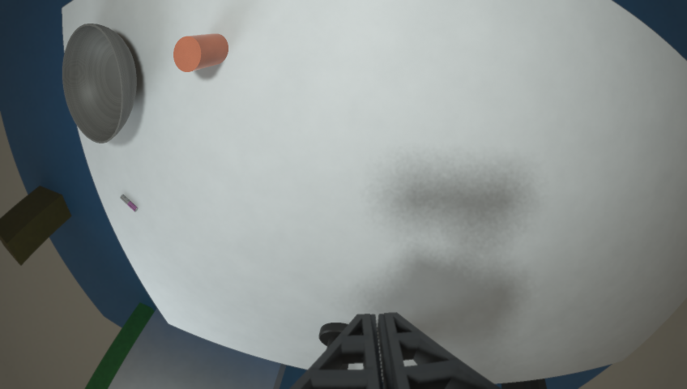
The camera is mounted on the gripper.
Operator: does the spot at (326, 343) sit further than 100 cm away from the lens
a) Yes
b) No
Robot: b
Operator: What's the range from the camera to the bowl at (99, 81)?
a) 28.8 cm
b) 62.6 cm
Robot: a
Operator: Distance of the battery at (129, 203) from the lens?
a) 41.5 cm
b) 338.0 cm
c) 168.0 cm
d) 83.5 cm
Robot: a
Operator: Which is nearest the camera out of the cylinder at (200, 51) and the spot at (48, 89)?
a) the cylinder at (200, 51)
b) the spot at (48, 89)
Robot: a
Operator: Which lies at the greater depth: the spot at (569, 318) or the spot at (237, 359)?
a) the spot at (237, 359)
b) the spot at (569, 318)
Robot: a
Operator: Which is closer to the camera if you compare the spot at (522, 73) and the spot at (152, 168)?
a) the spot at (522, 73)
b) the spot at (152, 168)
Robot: a
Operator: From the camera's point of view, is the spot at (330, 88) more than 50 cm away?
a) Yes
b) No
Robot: b
